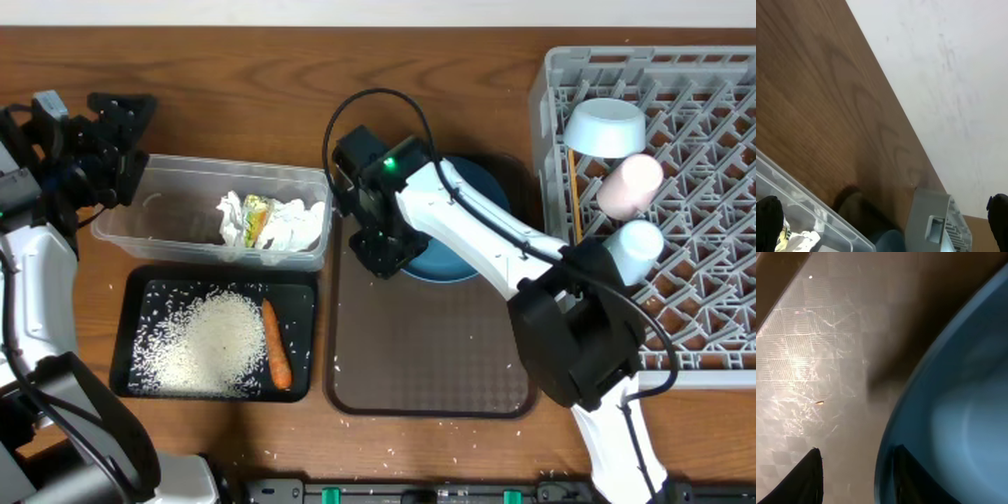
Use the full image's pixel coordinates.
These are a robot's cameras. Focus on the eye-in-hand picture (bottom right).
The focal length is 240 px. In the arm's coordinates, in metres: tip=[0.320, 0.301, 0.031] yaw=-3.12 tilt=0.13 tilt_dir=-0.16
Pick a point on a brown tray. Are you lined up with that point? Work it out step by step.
Brown tray: pixel (791, 360)
Going straight down, the gripper lands at: (862, 415)
Error right in the image ~ -0.038 m
Error up in the image ~ 0.030 m
Image right, in the arm's axes = (cos(yaw), sin(yaw)) = (cos(-3.12), sin(-3.12)) = (-1.000, -0.022)
Image up, in the arm's axes = (-sin(yaw), cos(yaw)) = (0.022, -1.000)
Move = error right * image right + error up * image up = -0.038 * (-1.000, -0.022) + 0.030 * (0.022, -1.000) = (0.039, -0.029) m
New position = tip + move = (0.320, 0.301) + (0.039, -0.029) = (0.359, 0.272) m
Distance to move = sqrt(0.039**2 + (-0.029)**2) = 0.049 m
Lined up (within 0.02 m)? 0.049 >= 0.02, so no
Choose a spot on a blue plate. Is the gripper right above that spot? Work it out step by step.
Blue plate: pixel (985, 397)
Going straight down, the gripper lands at: (862, 415)
Error right in the image ~ 0.057 m
Error up in the image ~ 0.020 m
Image right, in the arm's axes = (cos(yaw), sin(yaw)) = (cos(-3.12), sin(-3.12)) = (-1.000, -0.022)
Image up, in the arm's axes = (-sin(yaw), cos(yaw)) = (0.022, -1.000)
Move = error right * image right + error up * image up = 0.057 * (-1.000, -0.022) + 0.020 * (0.022, -1.000) = (-0.057, -0.021) m
New position = tip + move = (0.320, 0.301) + (-0.057, -0.021) = (0.263, 0.280) m
Distance to move = sqrt((-0.057)**2 + (-0.021)**2) = 0.061 m
Lined up (within 0.02 m)? 0.061 >= 0.02, so no
